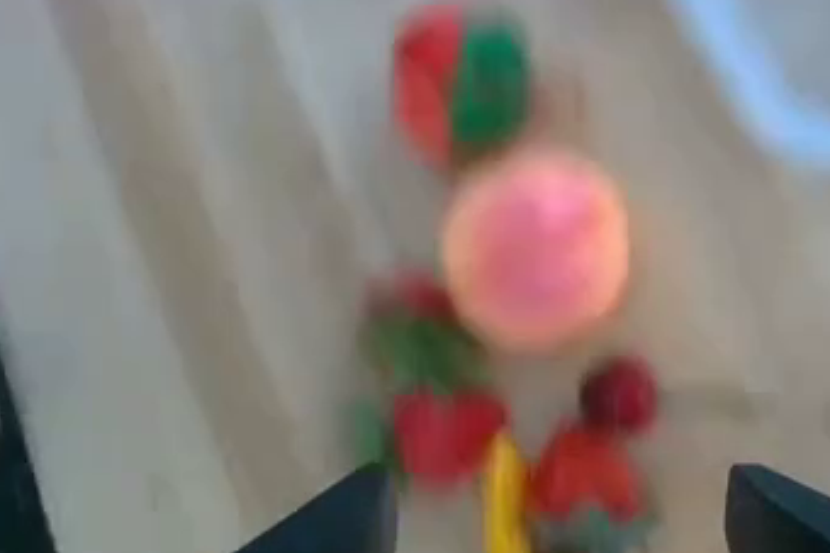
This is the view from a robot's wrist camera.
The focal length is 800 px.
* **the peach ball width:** 0.05 metres
